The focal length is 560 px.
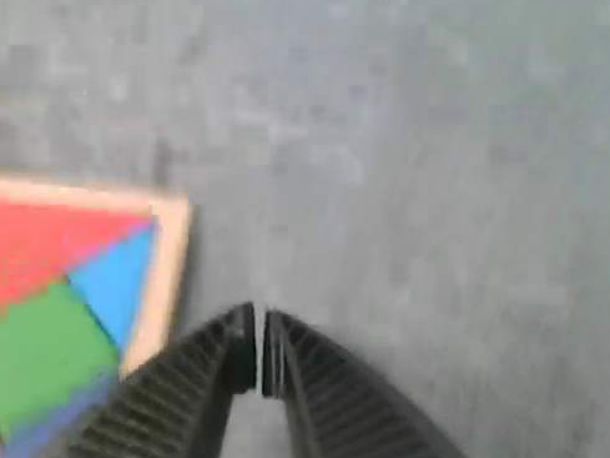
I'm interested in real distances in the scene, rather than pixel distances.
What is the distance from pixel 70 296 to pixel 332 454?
0.13 m

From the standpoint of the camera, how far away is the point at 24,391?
0.17 metres

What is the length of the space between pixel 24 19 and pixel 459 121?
19.3 centimetres

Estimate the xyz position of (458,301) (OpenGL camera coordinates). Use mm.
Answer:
(54, -25, -205)

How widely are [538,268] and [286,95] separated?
0.12 m

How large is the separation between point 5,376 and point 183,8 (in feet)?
0.55

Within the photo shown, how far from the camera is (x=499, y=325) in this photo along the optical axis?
0.664 ft

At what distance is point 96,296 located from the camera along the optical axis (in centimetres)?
18.4

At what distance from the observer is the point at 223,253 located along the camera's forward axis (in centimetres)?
20.3

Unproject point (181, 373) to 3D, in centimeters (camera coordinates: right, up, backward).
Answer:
(-2.2, -2.5, -10.1)

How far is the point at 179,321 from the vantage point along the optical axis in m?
0.19

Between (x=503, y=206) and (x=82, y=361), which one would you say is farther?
(x=503, y=206)

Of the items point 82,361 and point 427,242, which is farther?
point 427,242

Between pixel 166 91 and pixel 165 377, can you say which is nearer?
pixel 165 377

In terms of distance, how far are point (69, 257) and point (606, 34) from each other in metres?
0.26

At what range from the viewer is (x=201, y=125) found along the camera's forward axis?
22.5 cm

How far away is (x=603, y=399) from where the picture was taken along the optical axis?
7.72 inches

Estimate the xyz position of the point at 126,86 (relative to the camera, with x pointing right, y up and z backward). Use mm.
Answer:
(-74, 59, -230)

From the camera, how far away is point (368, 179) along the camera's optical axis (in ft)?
0.73

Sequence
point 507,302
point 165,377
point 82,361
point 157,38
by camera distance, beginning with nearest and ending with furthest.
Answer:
point 165,377, point 82,361, point 507,302, point 157,38

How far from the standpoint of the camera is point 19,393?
0.554 feet

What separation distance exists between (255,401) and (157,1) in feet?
0.58

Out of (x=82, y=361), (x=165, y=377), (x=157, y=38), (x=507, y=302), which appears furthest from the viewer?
(x=157, y=38)
